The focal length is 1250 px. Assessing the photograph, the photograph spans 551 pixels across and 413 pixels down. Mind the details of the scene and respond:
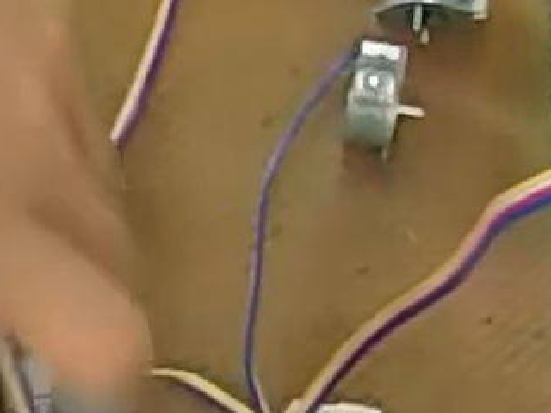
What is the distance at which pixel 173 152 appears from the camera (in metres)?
0.35

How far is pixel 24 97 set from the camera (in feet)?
0.74

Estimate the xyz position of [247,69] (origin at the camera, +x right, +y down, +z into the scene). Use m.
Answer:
(-0.008, -0.039, 0.355)

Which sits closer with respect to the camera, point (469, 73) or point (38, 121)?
point (38, 121)

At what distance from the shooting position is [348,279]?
1.109 ft

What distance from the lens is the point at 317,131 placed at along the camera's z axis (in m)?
0.35

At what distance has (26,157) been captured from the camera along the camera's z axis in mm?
224

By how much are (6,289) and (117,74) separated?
15.3 cm

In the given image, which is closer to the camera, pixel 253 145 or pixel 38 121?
pixel 38 121

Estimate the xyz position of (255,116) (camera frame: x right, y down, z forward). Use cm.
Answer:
(-0.5, -2.6, 35.4)

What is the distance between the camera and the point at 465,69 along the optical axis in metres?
0.35

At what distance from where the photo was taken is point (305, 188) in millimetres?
348

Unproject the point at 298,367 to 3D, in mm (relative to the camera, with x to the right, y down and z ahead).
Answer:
(6, 42, 336)

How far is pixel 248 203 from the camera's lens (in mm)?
342

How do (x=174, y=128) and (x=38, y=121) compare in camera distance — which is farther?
(x=174, y=128)

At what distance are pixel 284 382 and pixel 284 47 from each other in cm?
9.4

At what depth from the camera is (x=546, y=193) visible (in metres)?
0.20

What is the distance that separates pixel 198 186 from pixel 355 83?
0.05m

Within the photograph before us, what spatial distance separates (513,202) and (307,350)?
0.14 m

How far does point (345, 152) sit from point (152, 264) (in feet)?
0.20
